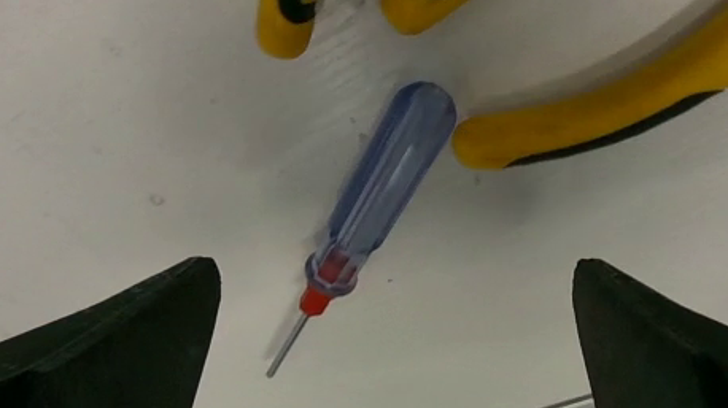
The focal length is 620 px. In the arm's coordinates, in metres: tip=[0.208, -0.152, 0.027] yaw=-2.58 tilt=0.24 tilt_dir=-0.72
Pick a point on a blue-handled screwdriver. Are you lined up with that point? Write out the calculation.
Blue-handled screwdriver: at (375, 197)
Going straight down, the gripper lands at: (400, 223)
Offset right in the image ~ -0.005 m
Offset up in the image ~ 0.010 m
Image right, in the arm's axes = (cos(yaw), sin(yaw)) = (cos(-2.58), sin(-2.58)) = (-0.846, -0.533)
Image up, in the arm's axes = (-sin(yaw), cos(yaw)) = (0.533, -0.846)
Move = offset right * image right + offset up * image up = -0.005 * (-0.846, -0.533) + 0.010 * (0.533, -0.846) = (0.010, -0.006) m
Goal = tip + move = (0.208, -0.152) + (0.010, -0.006) = (0.218, -0.158) m
Length of the move = sqrt(0.010**2 + (-0.006)**2) = 0.012 m
Lined up (within 0.02 m)? 0.012 < 0.02, so yes
